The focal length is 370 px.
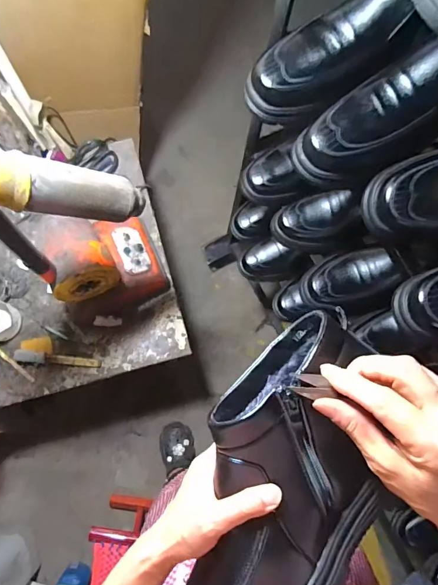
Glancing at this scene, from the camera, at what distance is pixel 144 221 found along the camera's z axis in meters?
0.938

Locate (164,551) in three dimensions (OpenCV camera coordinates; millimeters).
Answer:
(-42, 198, 256)

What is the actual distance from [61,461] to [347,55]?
1243mm

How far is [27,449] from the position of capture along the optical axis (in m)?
1.125

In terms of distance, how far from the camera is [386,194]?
0.480m

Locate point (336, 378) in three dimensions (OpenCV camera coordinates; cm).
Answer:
(7.6, 5.8, 24.4)

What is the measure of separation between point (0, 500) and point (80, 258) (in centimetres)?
96.3

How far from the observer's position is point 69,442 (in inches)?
45.35

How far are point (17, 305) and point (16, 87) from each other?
443mm

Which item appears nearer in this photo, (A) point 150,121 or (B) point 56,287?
(B) point 56,287

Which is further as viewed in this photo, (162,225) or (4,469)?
(162,225)

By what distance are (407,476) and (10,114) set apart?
92.2 cm

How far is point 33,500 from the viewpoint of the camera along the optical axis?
1104mm

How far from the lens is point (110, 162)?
38.47 inches

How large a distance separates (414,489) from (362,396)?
0.064 meters

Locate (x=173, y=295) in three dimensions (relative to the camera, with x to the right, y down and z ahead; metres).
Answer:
(-0.113, 0.014, 0.902)

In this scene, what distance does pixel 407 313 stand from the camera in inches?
18.49

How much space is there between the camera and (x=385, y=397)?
223 mm

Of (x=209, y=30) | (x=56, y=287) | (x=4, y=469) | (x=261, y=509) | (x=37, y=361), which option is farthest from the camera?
(x=209, y=30)

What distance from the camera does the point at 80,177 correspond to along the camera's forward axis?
484 millimetres

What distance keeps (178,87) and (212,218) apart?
1.546 ft

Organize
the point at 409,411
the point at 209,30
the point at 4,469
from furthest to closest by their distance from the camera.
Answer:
the point at 209,30 > the point at 4,469 > the point at 409,411

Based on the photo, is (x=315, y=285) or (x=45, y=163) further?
(x=315, y=285)
